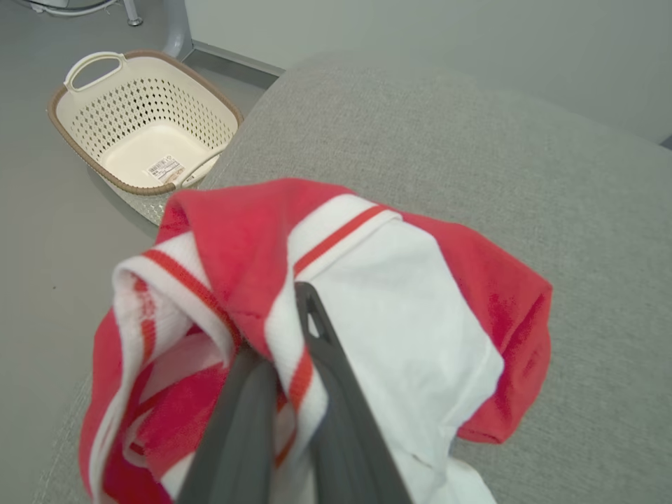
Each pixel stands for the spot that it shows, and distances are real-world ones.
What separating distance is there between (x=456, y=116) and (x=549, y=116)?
0.092 meters

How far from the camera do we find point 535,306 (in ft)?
0.588

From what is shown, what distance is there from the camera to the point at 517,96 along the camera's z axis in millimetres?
337

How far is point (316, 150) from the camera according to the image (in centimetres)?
26.5

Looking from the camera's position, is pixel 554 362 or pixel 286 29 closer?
pixel 554 362

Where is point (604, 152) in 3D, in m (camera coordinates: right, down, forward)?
(0.221, -0.082, 0.307)

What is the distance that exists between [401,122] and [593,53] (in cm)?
45.8

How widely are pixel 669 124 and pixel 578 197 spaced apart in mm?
511

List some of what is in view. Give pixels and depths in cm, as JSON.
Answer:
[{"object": "basket", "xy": [150, 99], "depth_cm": 64.6}, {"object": "red-and-white garment", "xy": [409, 316], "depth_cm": 12.6}]

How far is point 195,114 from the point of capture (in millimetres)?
655

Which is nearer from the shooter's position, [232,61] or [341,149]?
[341,149]

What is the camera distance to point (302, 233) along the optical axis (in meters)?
0.118

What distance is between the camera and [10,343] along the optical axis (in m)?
0.476

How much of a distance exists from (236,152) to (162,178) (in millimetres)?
457

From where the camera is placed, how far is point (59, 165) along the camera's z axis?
0.631 meters

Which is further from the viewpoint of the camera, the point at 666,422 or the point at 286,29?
the point at 286,29

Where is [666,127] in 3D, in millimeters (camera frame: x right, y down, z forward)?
(533, -202, 598)

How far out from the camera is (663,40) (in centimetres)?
50.6
